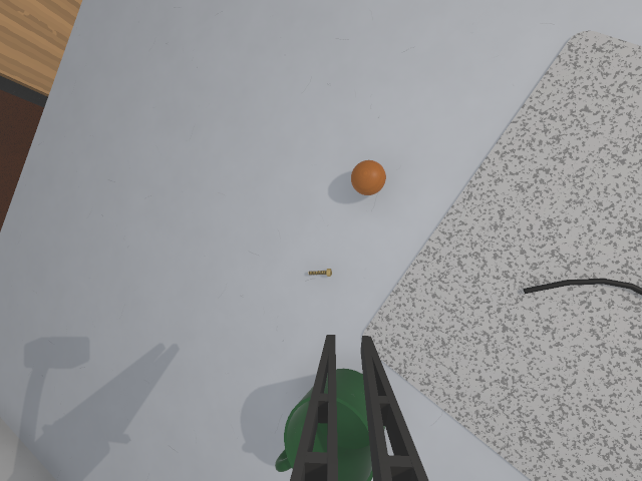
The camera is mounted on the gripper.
Looking at this photo, would you say pixel (x=141, y=95) is nearer to the camera than the mug seen at (x=347, y=429)? Return JSON.

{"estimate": false}

Which of pixel (x=152, y=329) and the ball seen at (x=368, y=177) is at the front, depth-wise? Return JSON.

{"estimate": "ball seen at (x=368, y=177)"}

What's the distance to the bolt seen at (x=326, y=272) from the camera position, in centimetres? Return JSON.

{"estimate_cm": 36}

